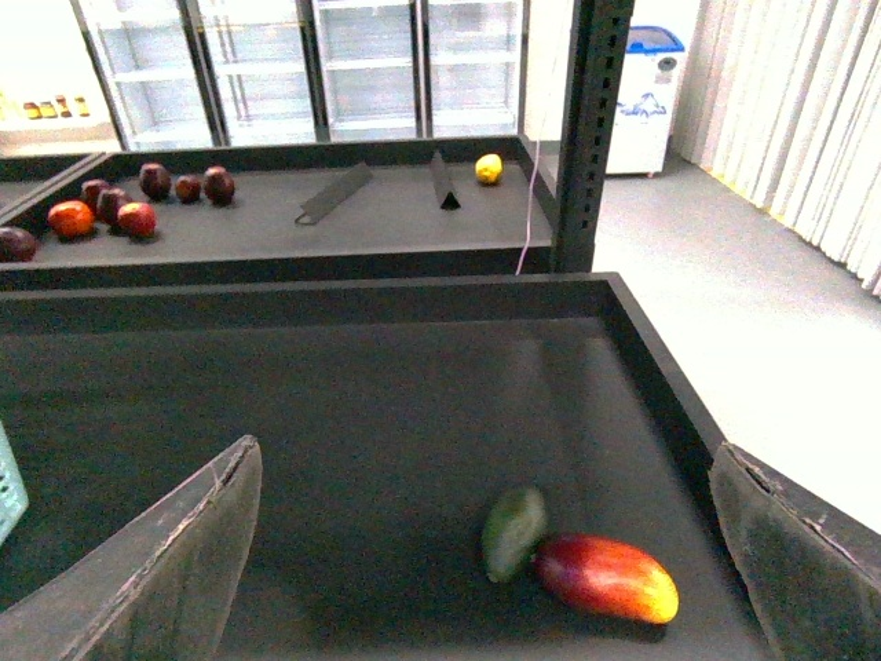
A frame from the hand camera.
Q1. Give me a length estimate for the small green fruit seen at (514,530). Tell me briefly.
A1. 0.095 m.

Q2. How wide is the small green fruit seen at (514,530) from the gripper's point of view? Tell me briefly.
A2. Close to 0.051 m.

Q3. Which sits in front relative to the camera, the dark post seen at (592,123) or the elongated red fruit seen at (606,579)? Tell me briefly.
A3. The elongated red fruit, it seems.

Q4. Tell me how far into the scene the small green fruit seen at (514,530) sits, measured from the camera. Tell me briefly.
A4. Depth: 0.506 m.

